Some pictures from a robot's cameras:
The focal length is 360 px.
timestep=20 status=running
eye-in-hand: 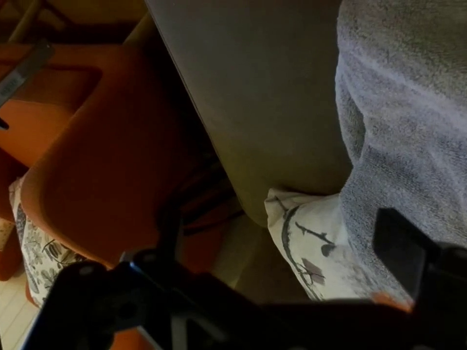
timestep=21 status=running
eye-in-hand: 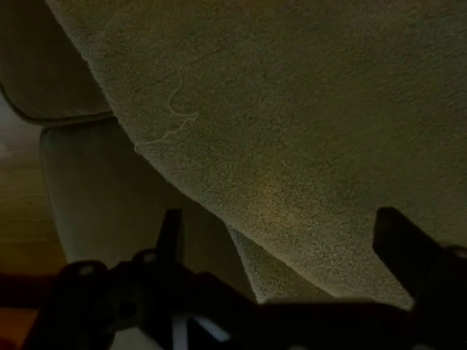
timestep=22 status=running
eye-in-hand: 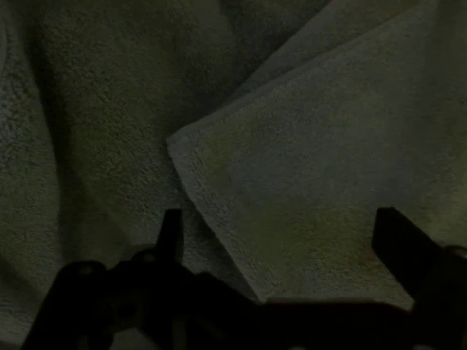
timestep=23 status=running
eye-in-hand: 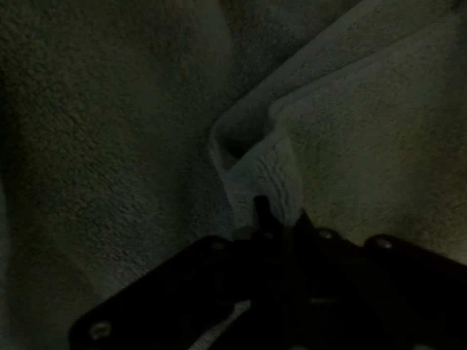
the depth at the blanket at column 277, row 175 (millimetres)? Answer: 161 mm or so.
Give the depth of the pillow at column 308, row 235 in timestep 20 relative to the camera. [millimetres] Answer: Somewhere near 483 mm.
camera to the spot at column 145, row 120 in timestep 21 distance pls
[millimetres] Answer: Depth: 245 mm.
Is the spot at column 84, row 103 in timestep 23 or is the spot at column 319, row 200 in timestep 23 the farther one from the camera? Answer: The spot at column 319, row 200 in timestep 23, it's more distant.
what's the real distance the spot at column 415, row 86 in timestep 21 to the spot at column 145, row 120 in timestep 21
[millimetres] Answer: Straight line: 167 mm.
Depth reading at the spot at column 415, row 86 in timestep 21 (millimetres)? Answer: That's 204 mm.
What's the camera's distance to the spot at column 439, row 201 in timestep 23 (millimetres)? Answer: It's about 212 mm away.
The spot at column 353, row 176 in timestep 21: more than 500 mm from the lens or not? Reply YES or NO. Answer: NO
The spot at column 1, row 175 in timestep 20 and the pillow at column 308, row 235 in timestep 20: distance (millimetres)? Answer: Roughly 1347 mm.
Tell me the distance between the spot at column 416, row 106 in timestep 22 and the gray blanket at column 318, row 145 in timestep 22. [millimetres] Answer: It comes to 68 mm.
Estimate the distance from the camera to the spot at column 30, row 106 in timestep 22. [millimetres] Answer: I'd estimate 153 mm.
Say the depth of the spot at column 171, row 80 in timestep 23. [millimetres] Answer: 175 mm from the camera.
